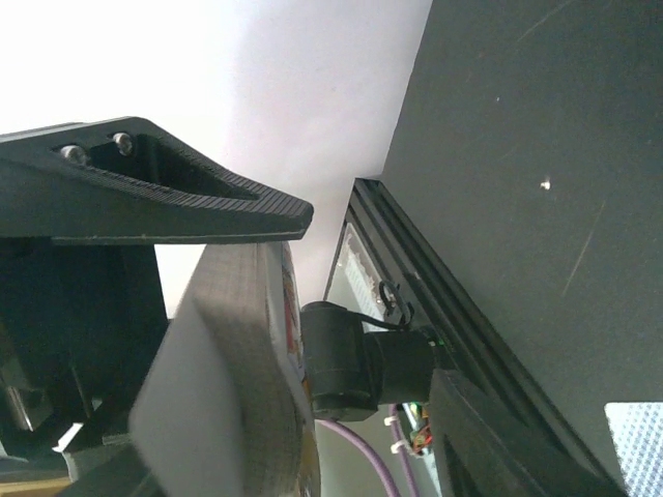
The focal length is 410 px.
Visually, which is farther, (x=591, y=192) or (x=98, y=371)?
(x=591, y=192)

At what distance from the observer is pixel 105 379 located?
0.139 m

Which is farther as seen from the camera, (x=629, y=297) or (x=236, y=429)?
(x=629, y=297)

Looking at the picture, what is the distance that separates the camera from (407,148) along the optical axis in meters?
0.458

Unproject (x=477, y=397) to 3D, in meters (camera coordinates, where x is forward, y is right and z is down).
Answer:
(0.074, 0.027, 0.027)

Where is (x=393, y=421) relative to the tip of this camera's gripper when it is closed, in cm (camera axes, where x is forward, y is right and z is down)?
(33.3, 6.7, 14.9)

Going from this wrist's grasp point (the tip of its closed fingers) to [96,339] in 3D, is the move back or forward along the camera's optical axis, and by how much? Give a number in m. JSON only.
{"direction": "forward", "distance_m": 0.039}

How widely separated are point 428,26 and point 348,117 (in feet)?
0.506

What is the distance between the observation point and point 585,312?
0.768 ft

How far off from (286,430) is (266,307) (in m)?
0.026

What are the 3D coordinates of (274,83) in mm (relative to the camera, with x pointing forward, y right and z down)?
(498, -66, -205)

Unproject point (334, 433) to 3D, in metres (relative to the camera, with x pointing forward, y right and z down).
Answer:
(0.631, 0.011, 0.287)

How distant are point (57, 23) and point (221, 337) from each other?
1.616 ft

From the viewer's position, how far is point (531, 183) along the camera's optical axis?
27.9 centimetres

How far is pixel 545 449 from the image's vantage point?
0.057 meters

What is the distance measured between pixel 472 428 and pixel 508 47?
1.065 feet

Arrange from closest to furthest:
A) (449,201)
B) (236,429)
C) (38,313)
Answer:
1. (236,429)
2. (38,313)
3. (449,201)

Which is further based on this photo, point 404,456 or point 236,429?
point 404,456

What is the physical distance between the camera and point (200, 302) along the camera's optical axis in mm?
78

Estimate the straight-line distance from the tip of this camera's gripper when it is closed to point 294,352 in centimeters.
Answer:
1.7

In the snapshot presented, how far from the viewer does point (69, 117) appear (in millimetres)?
468

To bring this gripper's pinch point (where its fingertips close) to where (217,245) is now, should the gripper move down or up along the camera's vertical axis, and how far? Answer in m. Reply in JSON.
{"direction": "up", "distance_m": 0.034}

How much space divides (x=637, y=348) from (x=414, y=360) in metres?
0.162

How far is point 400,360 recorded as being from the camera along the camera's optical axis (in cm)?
33.2

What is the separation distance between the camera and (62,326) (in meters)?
0.120

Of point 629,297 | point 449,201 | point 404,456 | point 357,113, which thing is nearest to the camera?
point 629,297

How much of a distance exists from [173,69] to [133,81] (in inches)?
1.88
